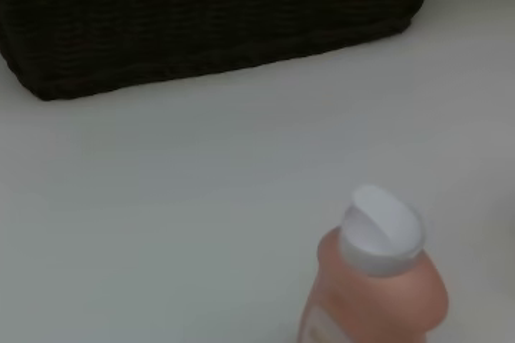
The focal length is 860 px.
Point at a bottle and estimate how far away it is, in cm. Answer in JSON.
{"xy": [366, 320], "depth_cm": 31.6}
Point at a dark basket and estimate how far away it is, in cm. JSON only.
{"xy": [183, 22], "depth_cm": 46.0}
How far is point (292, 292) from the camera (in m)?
0.41
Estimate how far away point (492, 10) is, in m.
0.53
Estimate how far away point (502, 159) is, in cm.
45.7
